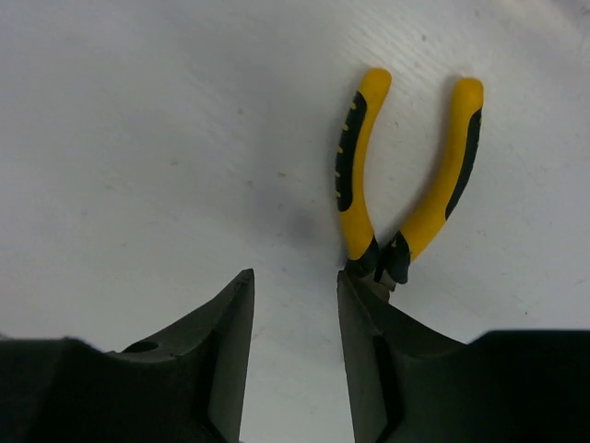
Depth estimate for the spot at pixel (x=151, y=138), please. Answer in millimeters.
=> Looks like 154 millimeters.
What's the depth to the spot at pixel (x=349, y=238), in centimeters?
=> 15.5 centimeters from the camera.
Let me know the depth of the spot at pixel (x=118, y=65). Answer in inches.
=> Close to 5.5 inches.
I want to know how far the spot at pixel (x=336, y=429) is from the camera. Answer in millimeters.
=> I'd estimate 243 millimeters.
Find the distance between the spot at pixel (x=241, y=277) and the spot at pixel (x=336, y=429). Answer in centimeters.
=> They're about 16.5 centimeters apart.
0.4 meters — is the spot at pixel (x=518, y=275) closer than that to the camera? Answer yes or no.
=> Yes
